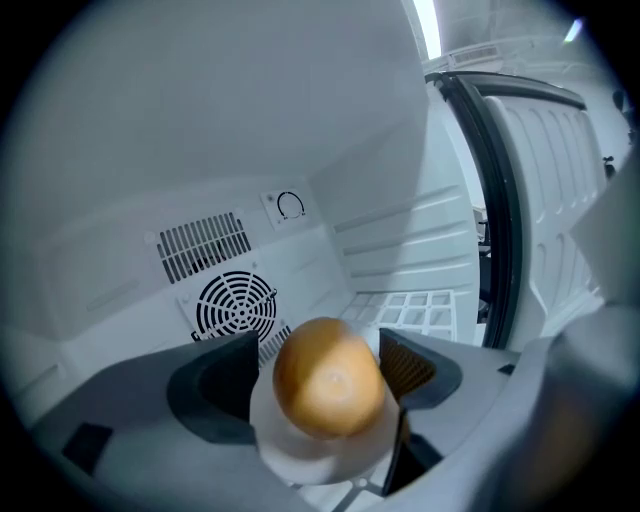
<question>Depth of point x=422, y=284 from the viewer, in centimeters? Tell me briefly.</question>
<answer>Around 18.9 centimeters.</answer>
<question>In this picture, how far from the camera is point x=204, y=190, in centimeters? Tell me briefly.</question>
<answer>Approximately 12.6 centimeters.</answer>
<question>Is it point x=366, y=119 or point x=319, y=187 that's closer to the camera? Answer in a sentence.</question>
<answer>Point x=366, y=119 is closest.</answer>
